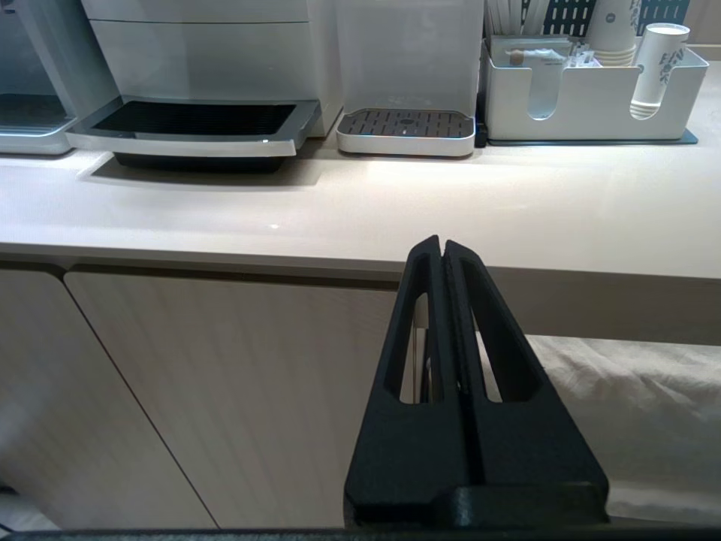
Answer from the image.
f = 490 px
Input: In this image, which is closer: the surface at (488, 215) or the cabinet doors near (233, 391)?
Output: surface at (488, 215)
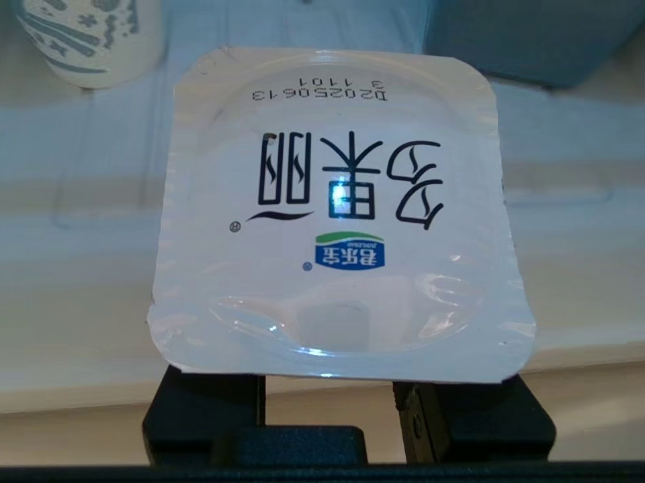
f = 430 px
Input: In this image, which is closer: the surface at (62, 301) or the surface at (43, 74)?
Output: surface at (62, 301)
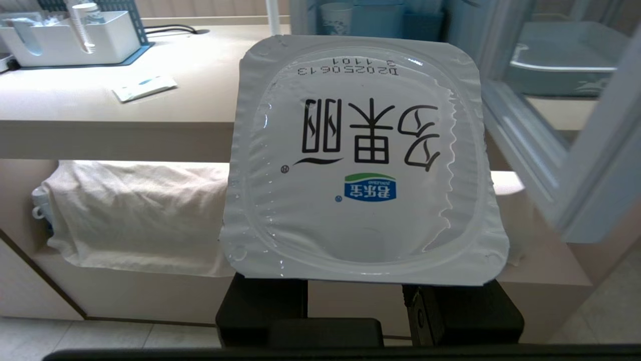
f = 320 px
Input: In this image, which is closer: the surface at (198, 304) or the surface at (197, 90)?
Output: surface at (197, 90)
